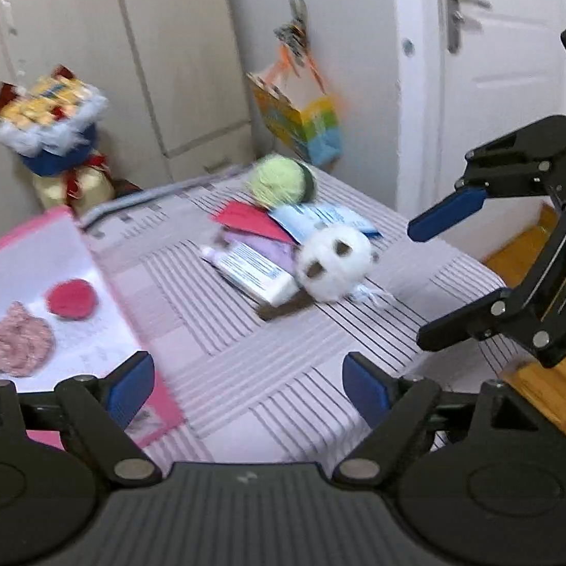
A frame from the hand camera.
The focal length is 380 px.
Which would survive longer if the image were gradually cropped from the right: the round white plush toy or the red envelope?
the red envelope
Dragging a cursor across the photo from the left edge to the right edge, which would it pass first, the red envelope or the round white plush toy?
the red envelope
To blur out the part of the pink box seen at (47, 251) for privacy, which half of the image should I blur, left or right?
left
